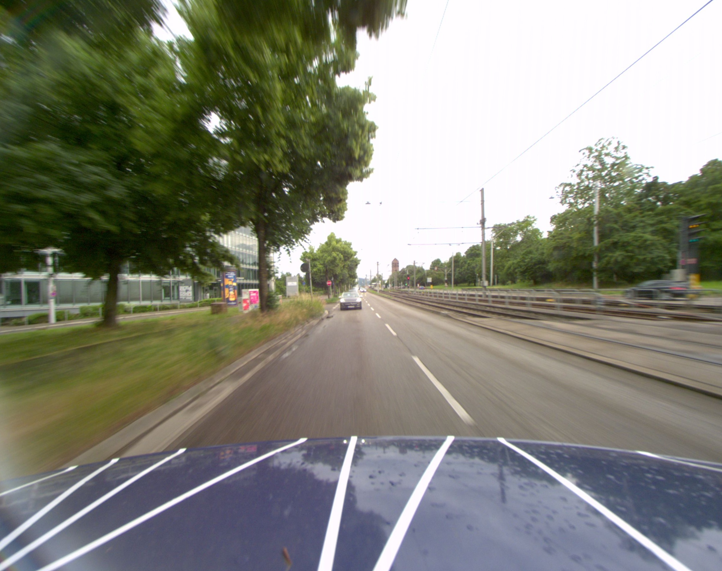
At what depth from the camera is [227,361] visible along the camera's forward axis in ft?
16.3

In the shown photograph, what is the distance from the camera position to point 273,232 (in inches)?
450

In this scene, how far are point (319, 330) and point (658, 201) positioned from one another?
4633 cm

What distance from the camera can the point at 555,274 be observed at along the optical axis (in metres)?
40.7

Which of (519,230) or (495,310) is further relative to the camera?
(519,230)

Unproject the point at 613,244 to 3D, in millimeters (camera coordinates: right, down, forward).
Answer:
(24407, -3969, 28524)

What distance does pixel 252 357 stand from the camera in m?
6.21

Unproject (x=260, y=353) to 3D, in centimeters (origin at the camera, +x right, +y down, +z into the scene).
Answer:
(-239, 161, 667)

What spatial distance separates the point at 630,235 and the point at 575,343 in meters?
29.0

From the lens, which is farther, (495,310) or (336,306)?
(336,306)

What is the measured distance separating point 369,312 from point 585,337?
44.3 ft

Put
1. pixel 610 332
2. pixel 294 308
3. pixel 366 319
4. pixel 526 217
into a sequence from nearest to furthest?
pixel 610 332
pixel 294 308
pixel 366 319
pixel 526 217

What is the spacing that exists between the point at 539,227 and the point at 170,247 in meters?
73.1

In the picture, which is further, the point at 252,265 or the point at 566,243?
the point at 252,265

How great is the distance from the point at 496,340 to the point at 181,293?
142 feet

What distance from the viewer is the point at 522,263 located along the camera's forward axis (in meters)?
44.9

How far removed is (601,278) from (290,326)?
33438 mm

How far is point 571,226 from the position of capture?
41.0 m

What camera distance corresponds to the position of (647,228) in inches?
1105

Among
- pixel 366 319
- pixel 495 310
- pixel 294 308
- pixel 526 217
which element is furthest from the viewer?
pixel 526 217

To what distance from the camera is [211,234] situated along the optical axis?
44.0 feet

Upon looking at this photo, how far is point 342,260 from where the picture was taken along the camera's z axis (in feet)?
123

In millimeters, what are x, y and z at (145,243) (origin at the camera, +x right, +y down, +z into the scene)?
(-8482, -1638, 11039)
